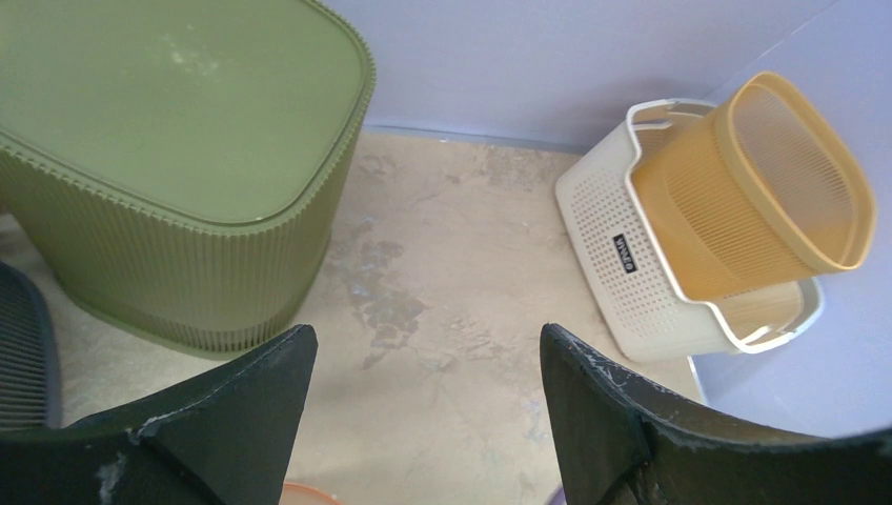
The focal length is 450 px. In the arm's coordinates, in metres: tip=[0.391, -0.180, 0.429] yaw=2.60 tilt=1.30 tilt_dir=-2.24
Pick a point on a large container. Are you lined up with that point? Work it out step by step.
Large container: at (184, 104)
Going straight down, the gripper lands at: (285, 423)
Error right in the image ≈ -0.111 m
Error up in the image ≈ 0.149 m
Image right, in the arm's axes = (cos(yaw), sin(yaw)) = (cos(2.60), sin(2.60)) = (-0.857, 0.516)
Image up, in the arm's axes = (-sin(yaw), cos(yaw)) = (-0.516, -0.857)
Move = error right × image right + error up × image up = -0.111 × (-0.857, 0.516) + 0.149 × (-0.516, -0.857) = (0.018, -0.185) m
New position = tip + move = (0.391, -0.180) + (0.018, -0.185) = (0.409, -0.365) m
Distance to move = √(0.018² + (-0.185)²) = 0.186 m
Lined up (within 0.02 m)? 0.186 ≥ 0.02, so no
